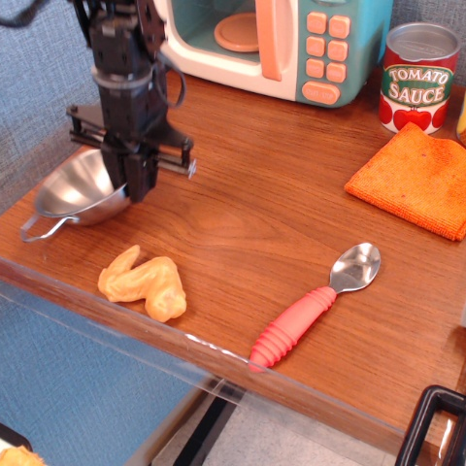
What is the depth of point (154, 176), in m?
0.474
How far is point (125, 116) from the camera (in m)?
0.415
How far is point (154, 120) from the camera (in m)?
0.440
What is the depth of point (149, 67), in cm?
40.7
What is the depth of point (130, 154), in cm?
43.7
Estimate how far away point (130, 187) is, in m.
0.478
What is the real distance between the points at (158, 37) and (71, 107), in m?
0.095
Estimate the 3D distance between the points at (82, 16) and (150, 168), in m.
0.118
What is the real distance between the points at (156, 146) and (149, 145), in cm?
0.9
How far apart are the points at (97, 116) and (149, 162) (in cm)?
5.1
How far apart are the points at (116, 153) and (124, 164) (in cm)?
2.0
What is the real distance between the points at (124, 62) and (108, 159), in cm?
8.7
